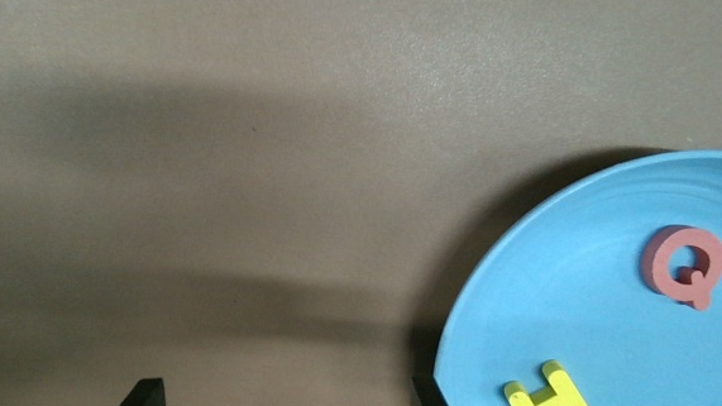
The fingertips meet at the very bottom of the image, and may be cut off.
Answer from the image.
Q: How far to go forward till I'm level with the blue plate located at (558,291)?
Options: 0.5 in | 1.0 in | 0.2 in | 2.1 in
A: 2.1 in
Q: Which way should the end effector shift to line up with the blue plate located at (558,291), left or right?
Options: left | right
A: right
